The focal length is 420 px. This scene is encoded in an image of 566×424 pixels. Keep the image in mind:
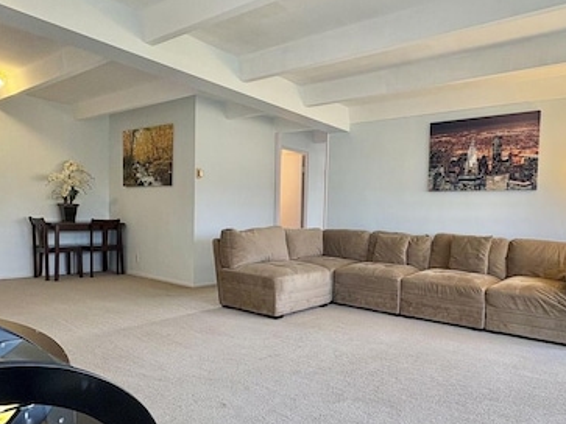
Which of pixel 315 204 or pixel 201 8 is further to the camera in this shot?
pixel 315 204

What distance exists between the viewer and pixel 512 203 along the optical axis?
4210mm

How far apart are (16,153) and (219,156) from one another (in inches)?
114

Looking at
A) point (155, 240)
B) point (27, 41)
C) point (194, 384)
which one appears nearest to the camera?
point (194, 384)

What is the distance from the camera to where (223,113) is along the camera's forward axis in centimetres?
606

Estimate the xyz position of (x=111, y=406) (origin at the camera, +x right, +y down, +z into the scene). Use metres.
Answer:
(-0.38, 0.45, 1.02)

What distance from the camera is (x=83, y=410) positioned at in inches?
38.4

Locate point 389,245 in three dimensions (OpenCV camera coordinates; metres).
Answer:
(1.29, 0.41, 4.82)

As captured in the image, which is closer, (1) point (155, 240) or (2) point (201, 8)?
(2) point (201, 8)

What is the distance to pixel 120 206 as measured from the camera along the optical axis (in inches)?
282

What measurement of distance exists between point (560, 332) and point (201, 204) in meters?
4.43

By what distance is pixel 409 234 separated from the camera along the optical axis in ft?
16.2

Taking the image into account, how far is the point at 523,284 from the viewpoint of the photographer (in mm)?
3337

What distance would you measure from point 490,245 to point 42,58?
5112mm

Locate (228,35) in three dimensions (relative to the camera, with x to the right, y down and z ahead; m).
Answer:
(-0.41, -1.48, 3.83)

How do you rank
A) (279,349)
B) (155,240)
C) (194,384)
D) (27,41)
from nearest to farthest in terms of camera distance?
(194,384)
(279,349)
(27,41)
(155,240)

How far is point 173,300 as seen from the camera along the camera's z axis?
4.95 meters

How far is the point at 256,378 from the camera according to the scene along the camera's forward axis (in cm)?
260

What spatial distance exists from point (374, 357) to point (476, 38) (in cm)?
270

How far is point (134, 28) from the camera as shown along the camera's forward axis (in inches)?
141

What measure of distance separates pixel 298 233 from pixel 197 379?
290 cm

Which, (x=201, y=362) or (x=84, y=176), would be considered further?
(x=84, y=176)

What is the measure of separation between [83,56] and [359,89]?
272cm
